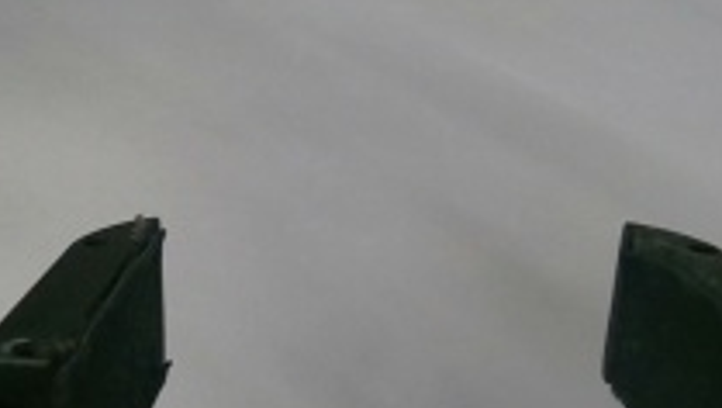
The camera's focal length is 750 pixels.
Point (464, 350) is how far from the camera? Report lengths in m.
~0.184 m

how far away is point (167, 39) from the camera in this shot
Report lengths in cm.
~25.4 cm

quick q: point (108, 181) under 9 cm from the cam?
no

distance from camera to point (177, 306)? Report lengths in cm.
~19.7 cm

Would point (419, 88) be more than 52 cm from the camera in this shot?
no

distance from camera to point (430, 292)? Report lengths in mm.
~194 mm

